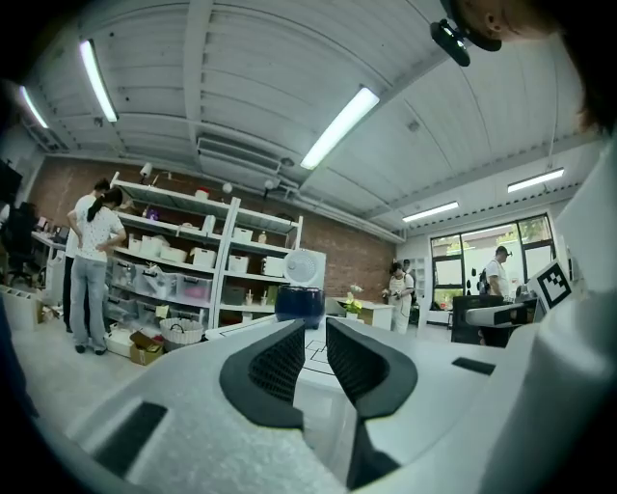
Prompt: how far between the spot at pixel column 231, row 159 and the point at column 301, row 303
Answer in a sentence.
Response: The 3D distance between the spot at pixel column 231, row 159 and the point at column 301, row 303 comes to 7.5 feet.

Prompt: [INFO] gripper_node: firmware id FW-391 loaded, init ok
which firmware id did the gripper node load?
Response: FW-391

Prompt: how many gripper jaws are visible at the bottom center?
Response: Two

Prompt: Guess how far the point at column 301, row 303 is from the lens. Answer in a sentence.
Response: The camera is separated from the point at column 301, row 303 by 2.3 feet.

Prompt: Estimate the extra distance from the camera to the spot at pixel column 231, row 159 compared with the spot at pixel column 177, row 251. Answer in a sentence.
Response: The extra depth of the spot at pixel column 231, row 159 over the spot at pixel column 177, row 251 is 1.5 feet.

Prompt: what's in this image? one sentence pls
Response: A fisheye view past a gripper's two dark jaws into a bright workshop-like room with storage shelves and several people.

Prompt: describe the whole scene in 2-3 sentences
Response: Wide fisheye shot of an indoor room with a white ceiling, strip lights and a brick wall lined with metal shelves of bins and boxes. People stand by the shelves on the left and further back on the right near large windows, and part of someone's head shows at the top right. A pair of dark ribbed gripper jaws on a pale body fills the foreground.

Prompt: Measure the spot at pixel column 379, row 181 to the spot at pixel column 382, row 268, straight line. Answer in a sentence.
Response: The distance from the spot at pixel column 379, row 181 to the spot at pixel column 382, row 268 is 8.6 feet.

